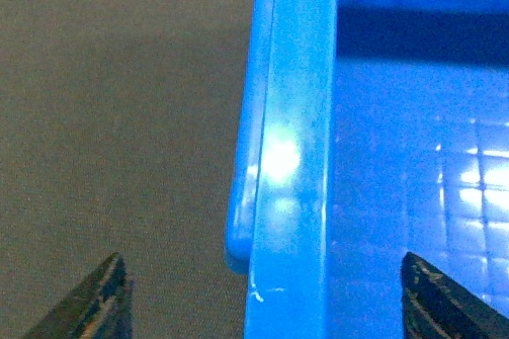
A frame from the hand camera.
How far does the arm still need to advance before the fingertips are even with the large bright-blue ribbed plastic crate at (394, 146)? About 6.1 in
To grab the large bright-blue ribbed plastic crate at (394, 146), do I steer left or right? Right
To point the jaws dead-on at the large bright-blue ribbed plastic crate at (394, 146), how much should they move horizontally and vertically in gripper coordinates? 3.8 in to the right / 1.7 in down
